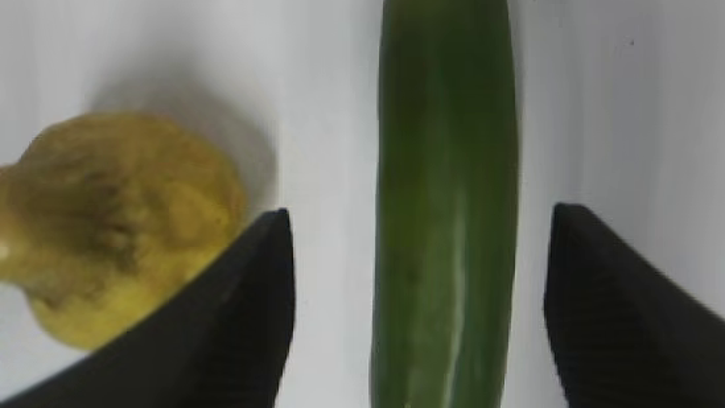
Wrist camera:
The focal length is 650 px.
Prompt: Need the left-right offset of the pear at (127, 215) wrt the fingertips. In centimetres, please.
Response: 7.6 cm left

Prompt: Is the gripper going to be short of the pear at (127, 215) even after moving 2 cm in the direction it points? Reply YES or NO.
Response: YES

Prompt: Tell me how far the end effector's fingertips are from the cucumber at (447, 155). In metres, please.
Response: Roughly 0.062 m

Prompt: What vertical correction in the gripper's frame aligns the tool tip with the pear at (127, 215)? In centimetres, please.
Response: 2.2 cm down

